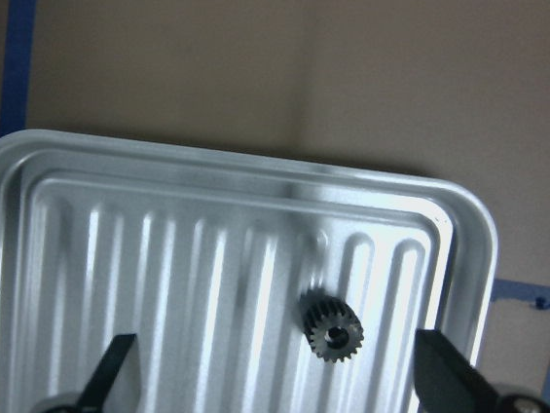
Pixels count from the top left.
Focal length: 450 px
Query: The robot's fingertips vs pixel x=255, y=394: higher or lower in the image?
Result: Higher.
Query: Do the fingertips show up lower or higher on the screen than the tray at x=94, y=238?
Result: Lower.
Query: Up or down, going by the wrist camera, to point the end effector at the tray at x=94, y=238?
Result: Up.
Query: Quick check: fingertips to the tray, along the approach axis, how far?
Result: 2.3 centimeters.
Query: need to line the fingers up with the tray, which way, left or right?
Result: Left.
